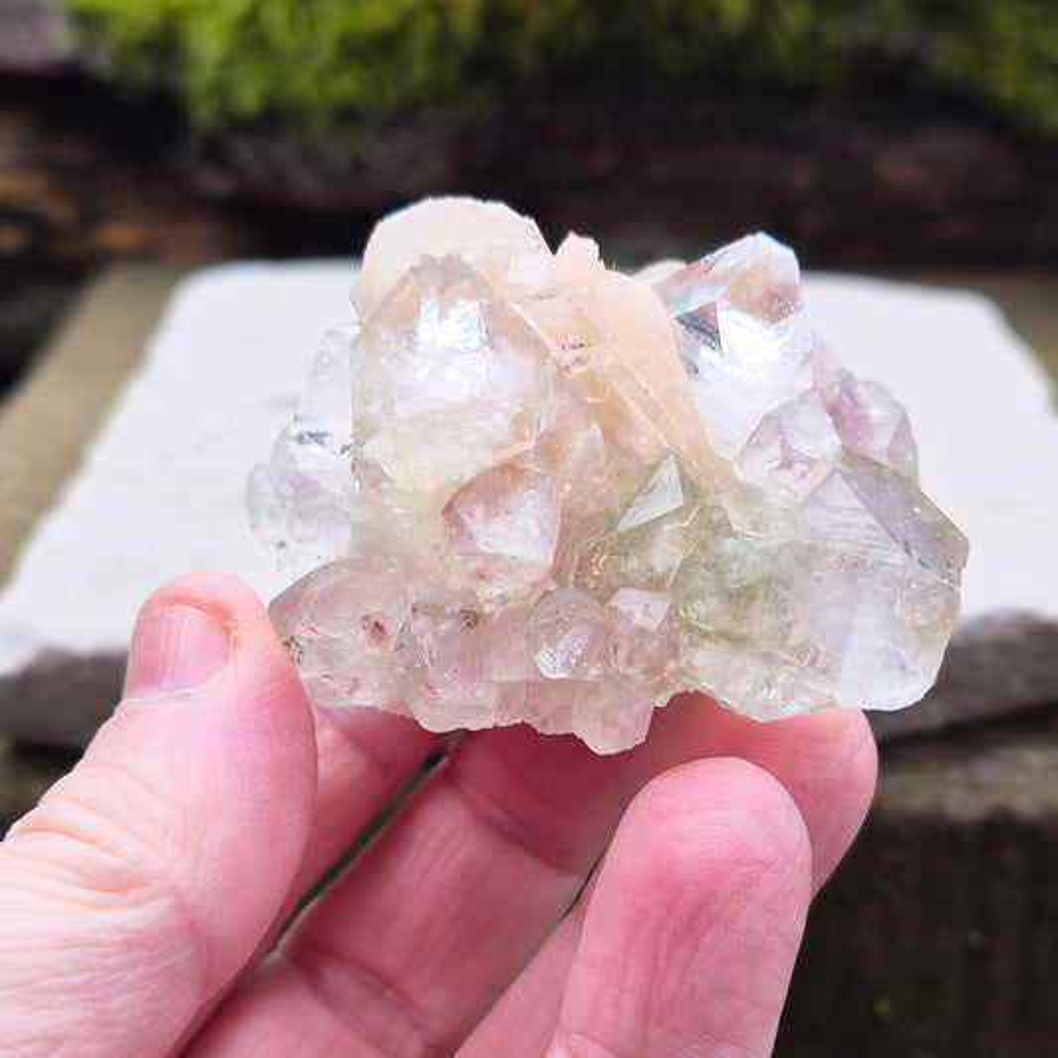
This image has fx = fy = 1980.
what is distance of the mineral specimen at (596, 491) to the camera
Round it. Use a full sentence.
In camera coordinates, the mineral specimen at (596, 491) has a depth of 18 centimeters.

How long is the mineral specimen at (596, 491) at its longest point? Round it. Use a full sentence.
A ruler laid along the mineral specimen at (596, 491) would read about 6 centimeters.

